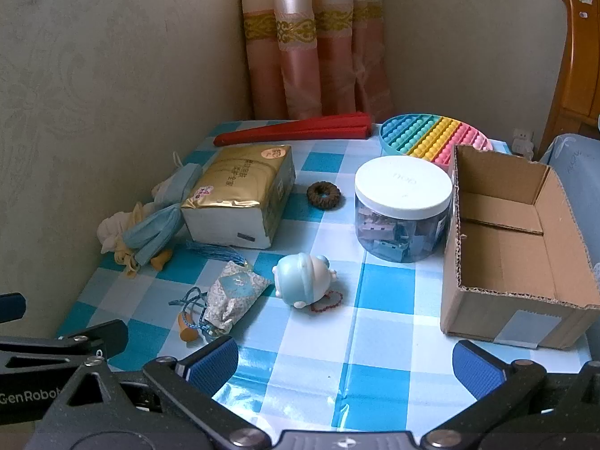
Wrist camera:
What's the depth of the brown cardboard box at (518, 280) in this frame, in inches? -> It's about 12.5 in away.
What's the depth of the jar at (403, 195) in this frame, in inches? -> It's about 12.0 in away.
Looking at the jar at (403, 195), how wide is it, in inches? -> It measures about 3.6 in.
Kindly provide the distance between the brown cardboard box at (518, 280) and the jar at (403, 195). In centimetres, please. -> Estimated: 15.2 cm.
